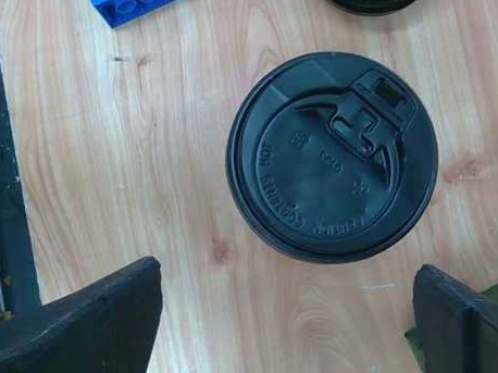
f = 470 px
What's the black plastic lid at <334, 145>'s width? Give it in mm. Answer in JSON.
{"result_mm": 86}
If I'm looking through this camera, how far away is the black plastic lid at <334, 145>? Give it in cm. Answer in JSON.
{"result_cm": 18.9}
